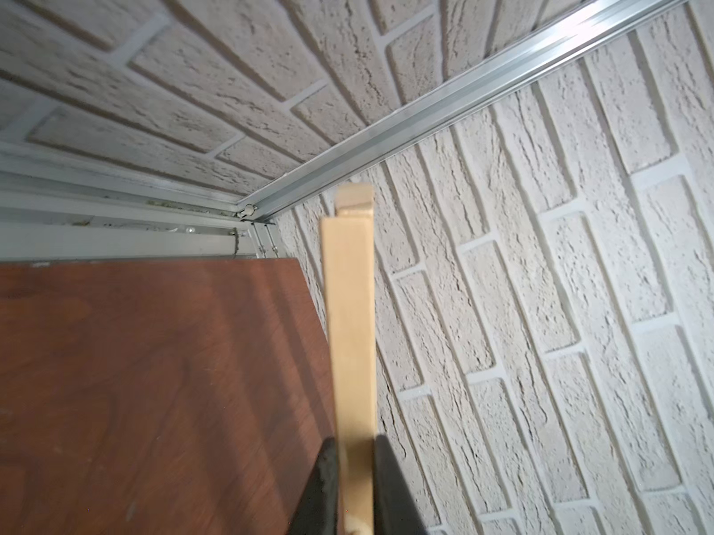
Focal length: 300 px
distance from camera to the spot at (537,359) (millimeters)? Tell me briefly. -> The range from the camera to the spot at (537,359) is 352mm.
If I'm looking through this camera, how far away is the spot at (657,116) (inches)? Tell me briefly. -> The distance between the lens and the spot at (657,116) is 12.4in.
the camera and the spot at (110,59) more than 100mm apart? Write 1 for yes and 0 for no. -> 1
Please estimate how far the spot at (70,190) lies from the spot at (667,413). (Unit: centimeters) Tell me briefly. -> The 3D distance between the spot at (70,190) and the spot at (667,413) comes to 58.4cm.
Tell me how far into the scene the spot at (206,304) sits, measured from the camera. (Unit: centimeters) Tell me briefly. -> The spot at (206,304) appears at a camera distance of 24.5cm.
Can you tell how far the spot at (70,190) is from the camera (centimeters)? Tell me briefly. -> Looking through the camera, the spot at (70,190) is about 20.6cm away.
